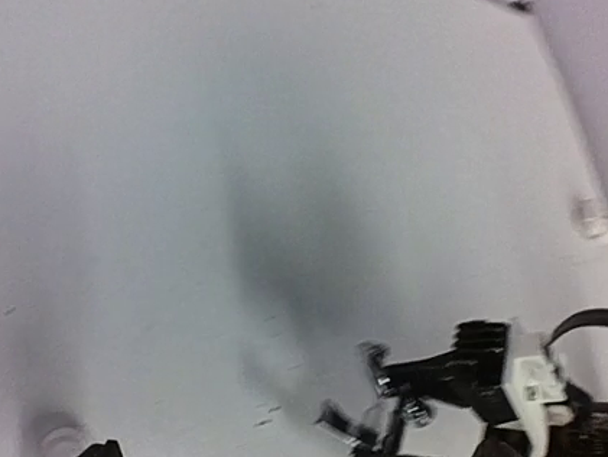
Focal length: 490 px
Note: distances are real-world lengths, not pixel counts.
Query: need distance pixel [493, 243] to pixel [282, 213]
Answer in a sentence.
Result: The distance separating pixel [493, 243] and pixel [282, 213] is roughly 0.255m.
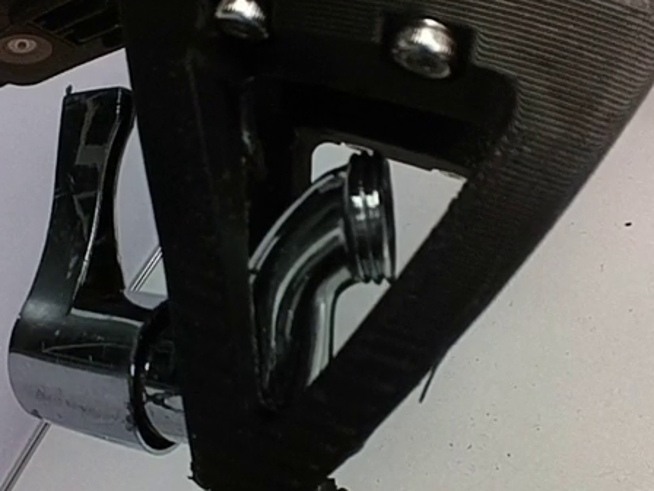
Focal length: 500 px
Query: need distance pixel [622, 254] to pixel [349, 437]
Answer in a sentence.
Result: The distance separating pixel [622, 254] and pixel [349, 437] is roughly 0.333m.
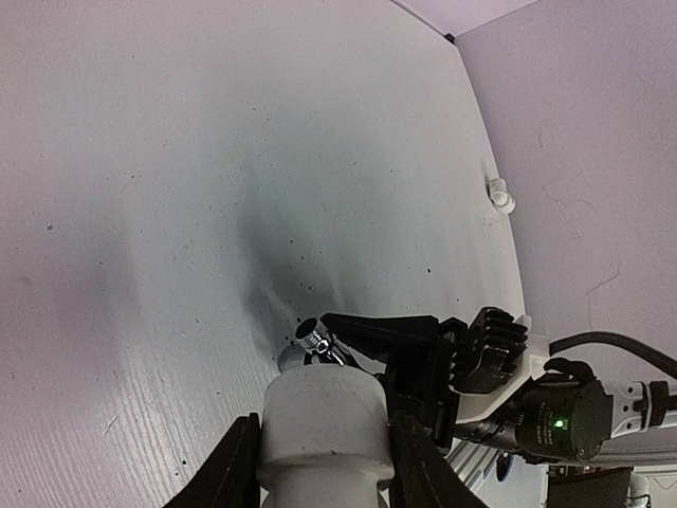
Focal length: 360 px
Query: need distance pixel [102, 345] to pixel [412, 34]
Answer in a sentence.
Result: The distance separating pixel [102, 345] and pixel [412, 34] is roughly 0.630m.
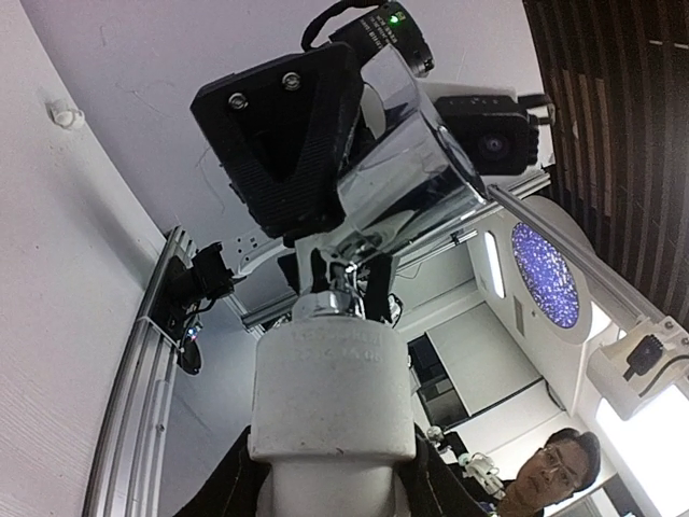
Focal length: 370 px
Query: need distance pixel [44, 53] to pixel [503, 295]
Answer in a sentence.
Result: The distance separating pixel [44, 53] and pixel [503, 295] is roughly 5.367m.
